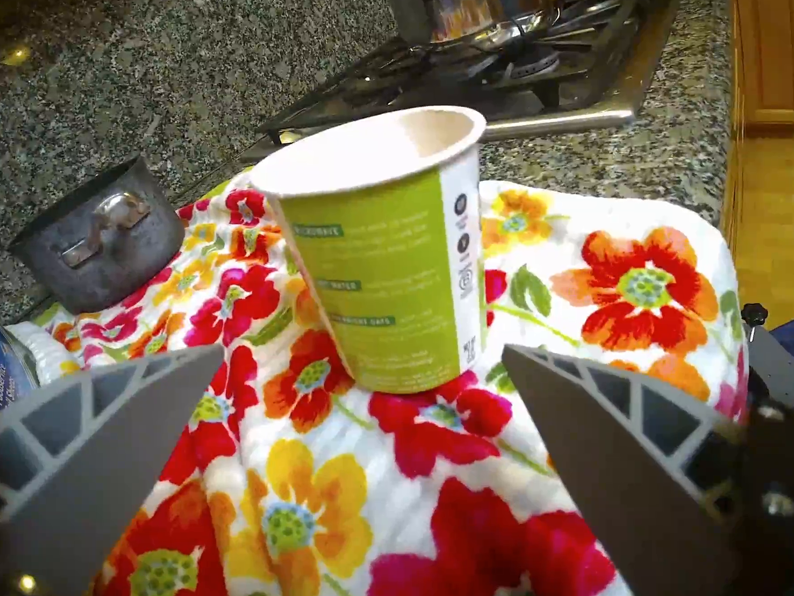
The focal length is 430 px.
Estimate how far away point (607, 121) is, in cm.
29.6
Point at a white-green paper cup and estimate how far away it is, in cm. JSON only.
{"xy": [383, 245], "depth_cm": 13.4}
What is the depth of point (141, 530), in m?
0.162
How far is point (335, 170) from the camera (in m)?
0.189
